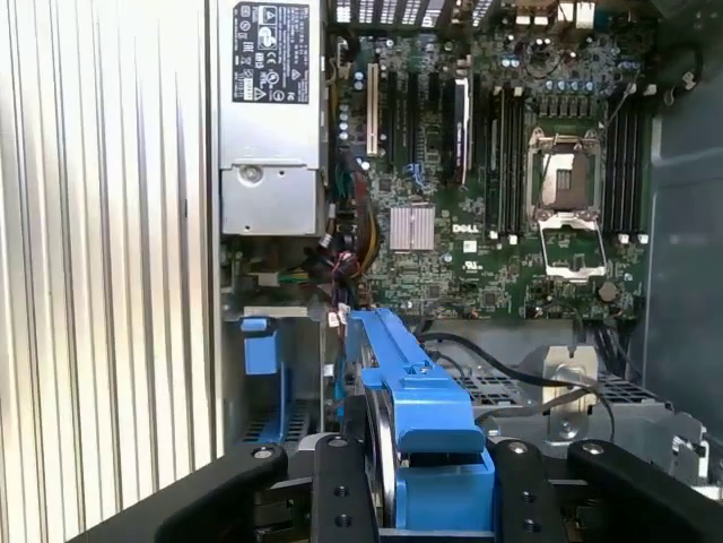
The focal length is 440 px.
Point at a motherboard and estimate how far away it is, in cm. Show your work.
Pixel: (523, 147)
Edges: (492, 29), (492, 317)
Span in the image = 317 - 29 = 288 px
Physical span ≈ 28.8 cm
Distance = focal length * physical span / span in the image = 440 * 28.8 / 288 = 44.0 cm
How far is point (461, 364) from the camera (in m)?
0.472
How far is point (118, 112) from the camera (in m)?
0.451
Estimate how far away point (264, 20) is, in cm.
28.6
